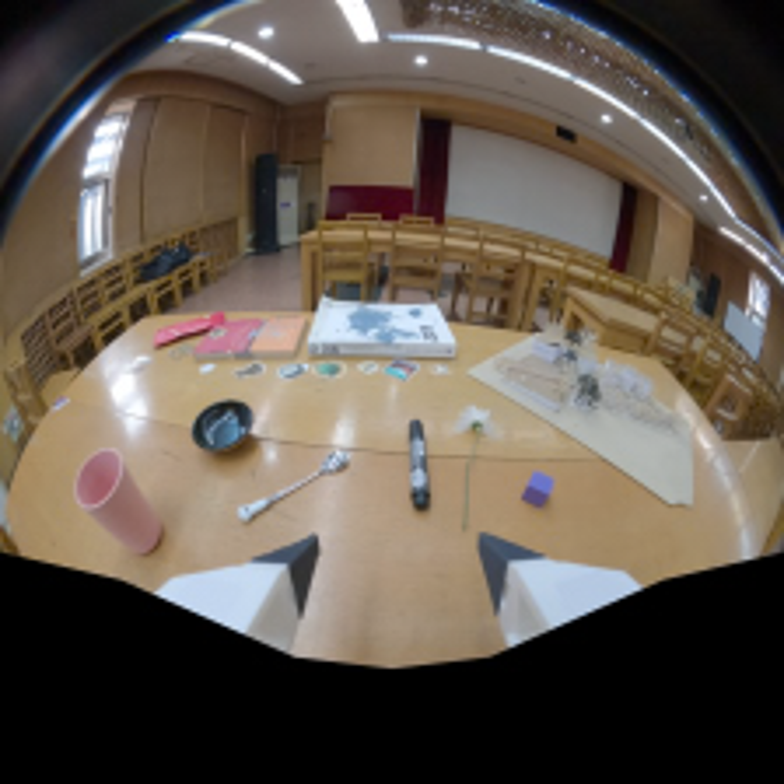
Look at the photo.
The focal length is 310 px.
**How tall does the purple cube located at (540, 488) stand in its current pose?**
2.8 cm.

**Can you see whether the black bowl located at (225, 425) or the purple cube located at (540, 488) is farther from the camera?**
The black bowl.

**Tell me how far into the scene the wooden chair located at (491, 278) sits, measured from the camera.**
248.0 cm.

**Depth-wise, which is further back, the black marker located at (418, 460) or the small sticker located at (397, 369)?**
The small sticker.

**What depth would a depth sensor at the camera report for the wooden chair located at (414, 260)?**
233.0 cm.

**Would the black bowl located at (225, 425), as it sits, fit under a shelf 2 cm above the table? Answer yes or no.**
No.

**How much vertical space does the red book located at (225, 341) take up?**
2.0 cm.

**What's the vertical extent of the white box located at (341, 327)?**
3.6 cm.

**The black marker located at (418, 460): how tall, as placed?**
2.1 cm.

